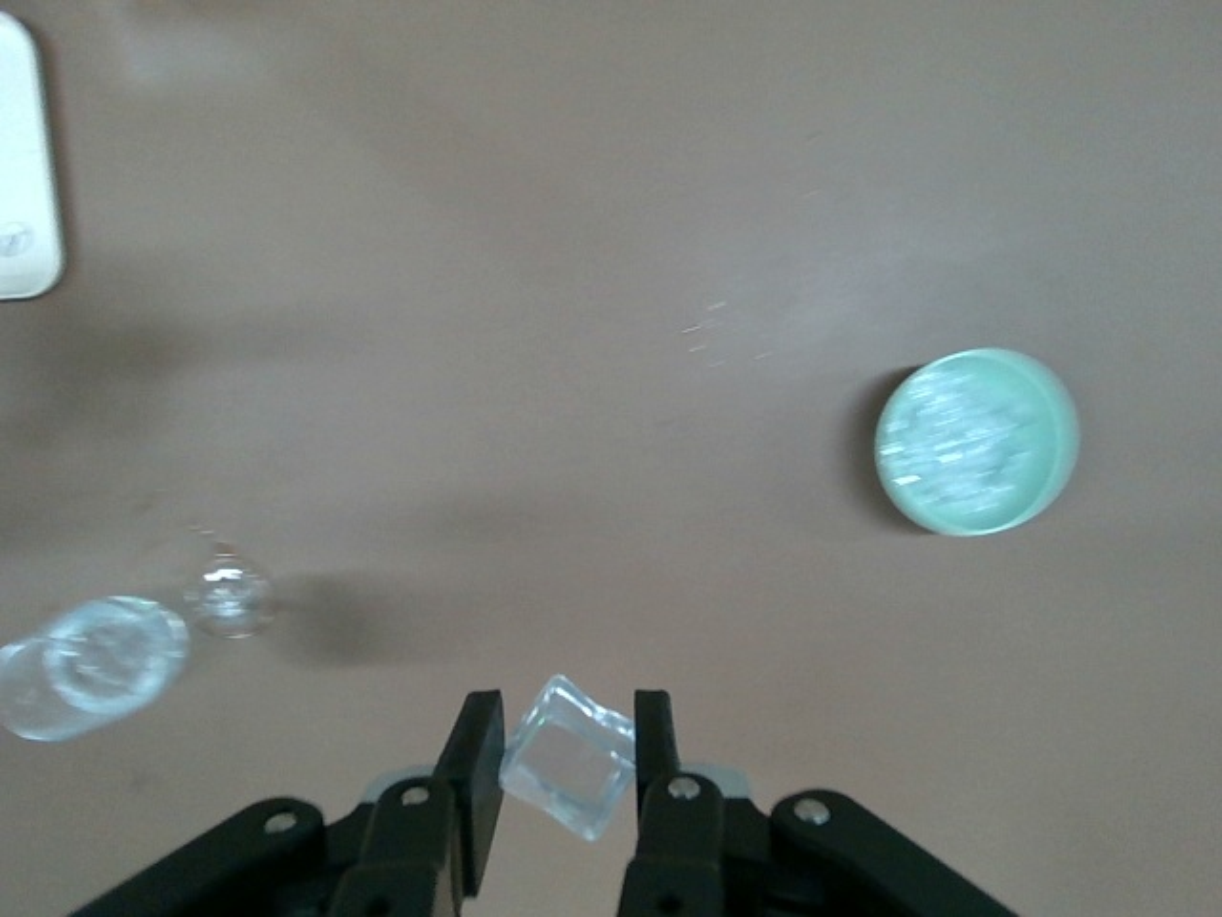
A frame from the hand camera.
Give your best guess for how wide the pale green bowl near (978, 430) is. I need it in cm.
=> 14.4 centimeters.
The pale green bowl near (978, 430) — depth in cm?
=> 56.2 centimeters.
